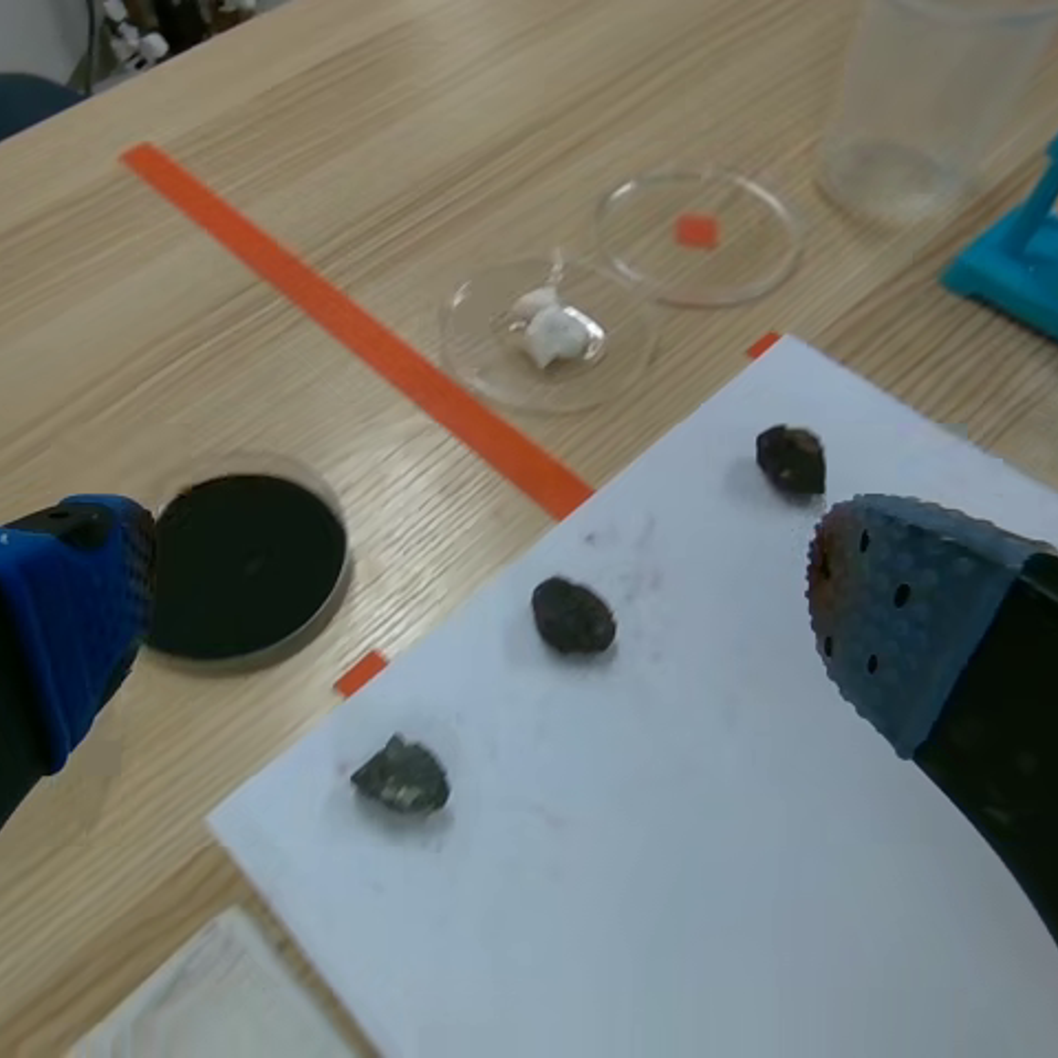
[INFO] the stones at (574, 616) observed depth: 28 centimeters
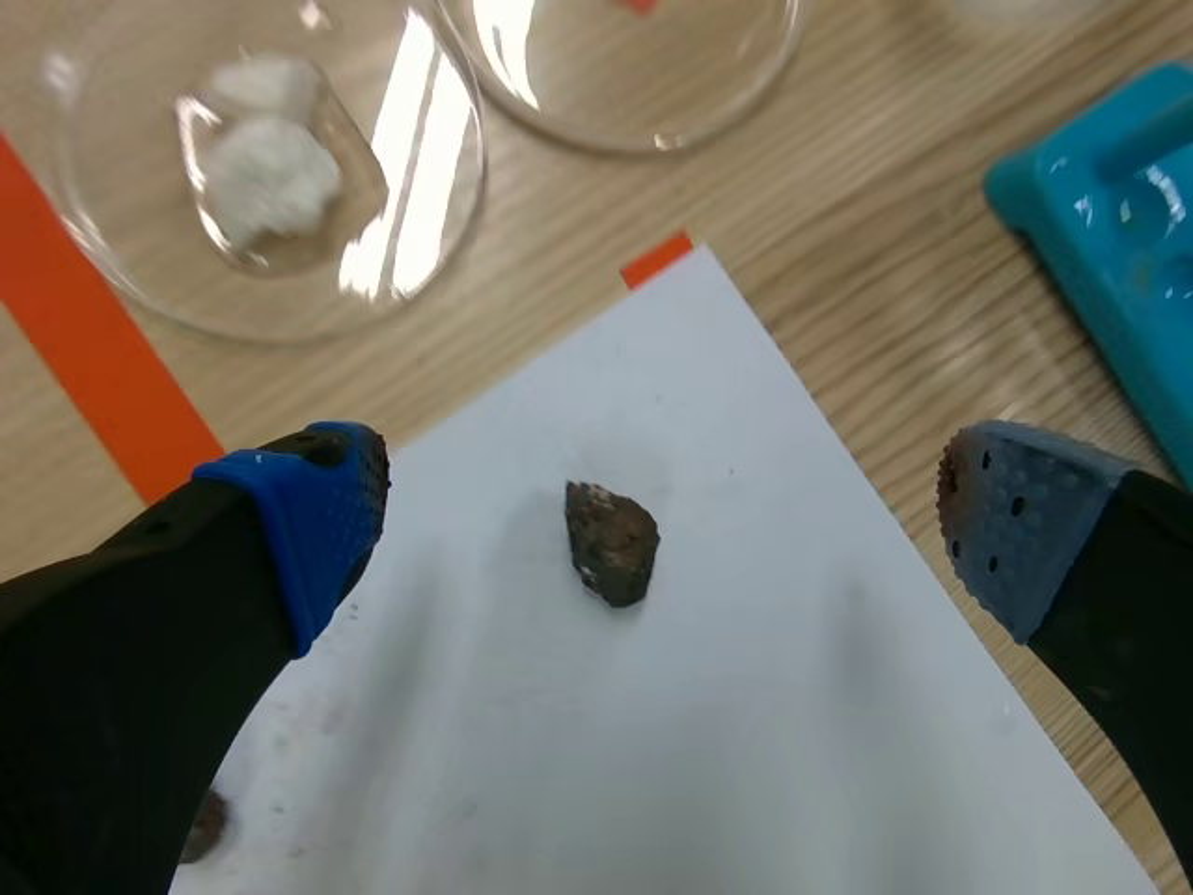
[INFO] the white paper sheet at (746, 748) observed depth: 17 centimeters
